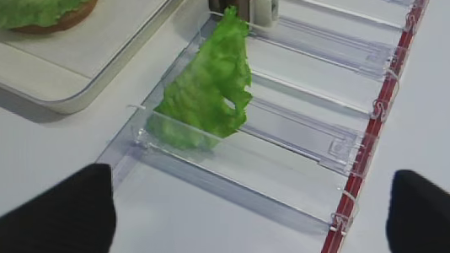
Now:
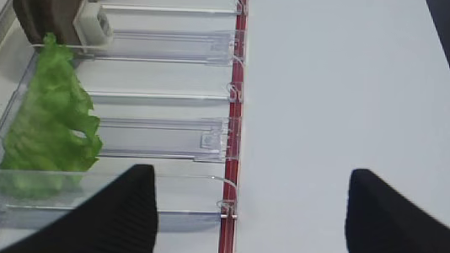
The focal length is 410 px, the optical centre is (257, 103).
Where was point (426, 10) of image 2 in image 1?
out of view
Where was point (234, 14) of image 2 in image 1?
[401, 30]
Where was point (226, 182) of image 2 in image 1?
[345, 196]
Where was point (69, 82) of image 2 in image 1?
[237, 55]
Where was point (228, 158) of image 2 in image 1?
[353, 174]
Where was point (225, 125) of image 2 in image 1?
[359, 139]
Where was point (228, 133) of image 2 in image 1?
[360, 149]
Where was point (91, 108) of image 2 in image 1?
[248, 84]
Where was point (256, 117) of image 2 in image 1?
[394, 142]
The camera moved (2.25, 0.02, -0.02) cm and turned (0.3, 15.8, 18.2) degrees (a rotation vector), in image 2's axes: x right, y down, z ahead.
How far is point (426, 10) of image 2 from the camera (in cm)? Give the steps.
Match in image 1: out of view, so can't triangulate
Estimated depth ≈ 44.2 cm
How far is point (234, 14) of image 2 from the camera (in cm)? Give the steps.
Match in image 1: (401, 30)
Lens distortion: small
With the camera's turn undone = (401, 30) rotated by (-0.3, -15.8, -18.2) degrees = (256, 14)
Shift in x = 256 − 234 = 22 px
Pixels from centre = 256 − 257 = -1 px
Depth = (focal length × move right − pixels from centre × move ahead) ÷ shift = (410 × 2.25 − (-1) × (-0.02)) ÷ 22 = (922.5 − 0.02) ÷ 22 = 922.48 ÷ 22 = 41.9 cm
